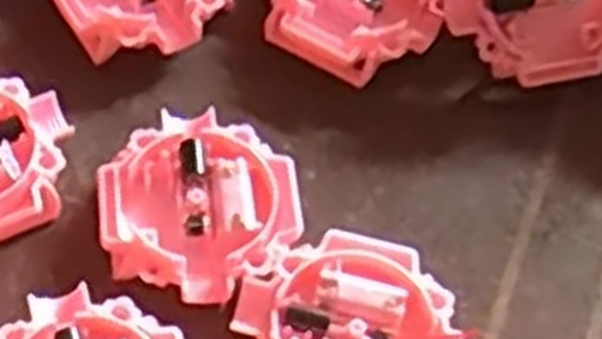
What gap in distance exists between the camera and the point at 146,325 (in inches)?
10.43

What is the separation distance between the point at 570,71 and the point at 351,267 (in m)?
0.098

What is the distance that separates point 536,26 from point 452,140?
1.61 inches

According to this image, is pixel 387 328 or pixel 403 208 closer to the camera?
pixel 387 328

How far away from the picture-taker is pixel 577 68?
327mm

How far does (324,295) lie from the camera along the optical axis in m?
0.273

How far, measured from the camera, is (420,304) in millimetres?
275

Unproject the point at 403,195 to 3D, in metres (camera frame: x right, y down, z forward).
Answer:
(0.029, 0.007, 0.311)

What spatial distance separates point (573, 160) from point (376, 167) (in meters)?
0.057

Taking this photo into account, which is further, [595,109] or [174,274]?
[595,109]

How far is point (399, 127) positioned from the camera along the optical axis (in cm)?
32.2

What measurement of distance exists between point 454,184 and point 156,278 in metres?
0.093

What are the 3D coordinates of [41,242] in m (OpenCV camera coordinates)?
(-0.071, 0.020, 0.289)

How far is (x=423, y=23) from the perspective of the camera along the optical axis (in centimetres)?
33.2

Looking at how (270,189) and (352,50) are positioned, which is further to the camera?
(352,50)

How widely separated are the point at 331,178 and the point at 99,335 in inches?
3.34

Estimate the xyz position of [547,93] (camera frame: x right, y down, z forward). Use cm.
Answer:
(7.3, -2.2, 33.3)

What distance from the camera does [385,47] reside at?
1.052 ft

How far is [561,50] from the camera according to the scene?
32.5cm

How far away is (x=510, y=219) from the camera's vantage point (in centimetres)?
30.9

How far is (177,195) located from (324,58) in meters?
0.066
